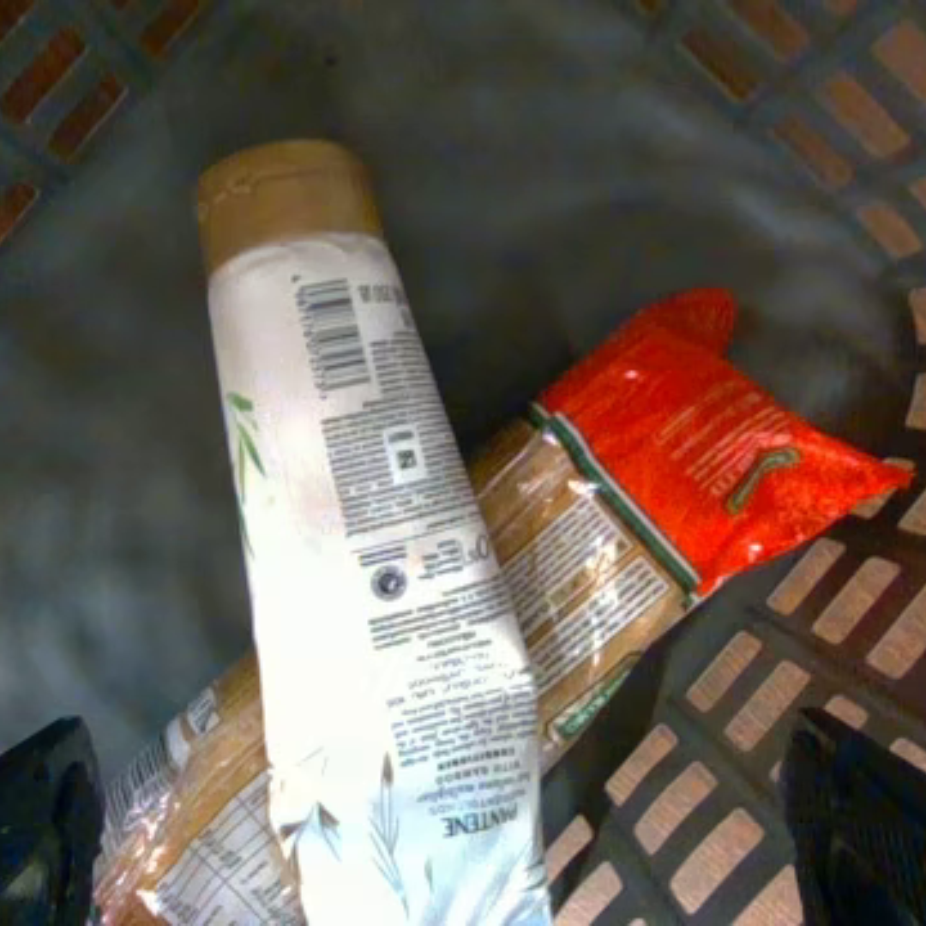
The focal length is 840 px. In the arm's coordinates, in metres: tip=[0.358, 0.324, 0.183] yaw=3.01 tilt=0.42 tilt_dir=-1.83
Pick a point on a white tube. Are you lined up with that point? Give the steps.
White tube: at (356, 518)
Going straight down, the gripper lands at: (418, 589)
Gap right in the picture ≈ -0.014 m
Gap up in the picture ≈ 0.017 m
Picture right, in the arm's axes = (cos(yaw), sin(yaw)) = (cos(3.01), sin(3.01)) = (-0.991, 0.131)
Picture up, in the arm's axes = (-sin(yaw), cos(yaw)) = (-0.131, -0.991)
Move = gap right · picture right + gap up · picture up = -0.014 · (-0.991, 0.131) + 0.017 · (-0.131, -0.991) = (0.012, -0.019) m
Goal = tip + move = (0.358, 0.324) + (0.012, -0.019) = (0.370, 0.305) m
Length of the move = √(0.012² + (-0.019)²) = 0.022 m
Lined up (within 0.02 m)? 0.022 ≥ 0.02, so no
